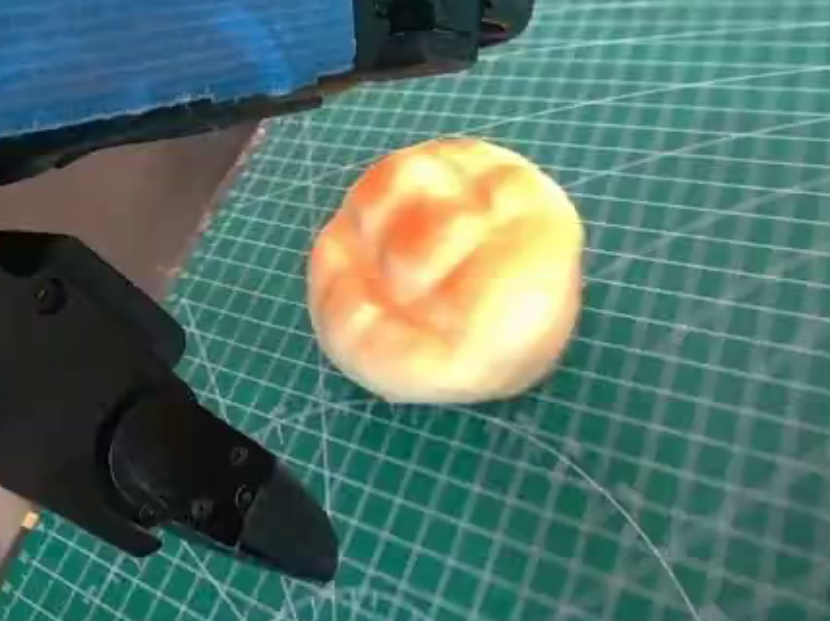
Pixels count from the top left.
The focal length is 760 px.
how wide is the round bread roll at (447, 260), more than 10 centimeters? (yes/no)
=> no
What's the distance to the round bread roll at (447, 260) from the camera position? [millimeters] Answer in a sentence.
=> The camera is separated from the round bread roll at (447, 260) by 189 millimeters.
